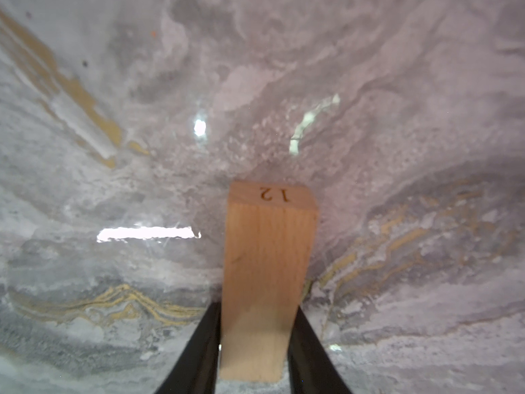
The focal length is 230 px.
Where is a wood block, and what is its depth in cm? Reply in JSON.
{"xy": [272, 215], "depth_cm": 6.1}
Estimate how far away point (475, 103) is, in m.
0.062
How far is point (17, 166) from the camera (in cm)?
7.0
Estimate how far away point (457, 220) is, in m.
0.077
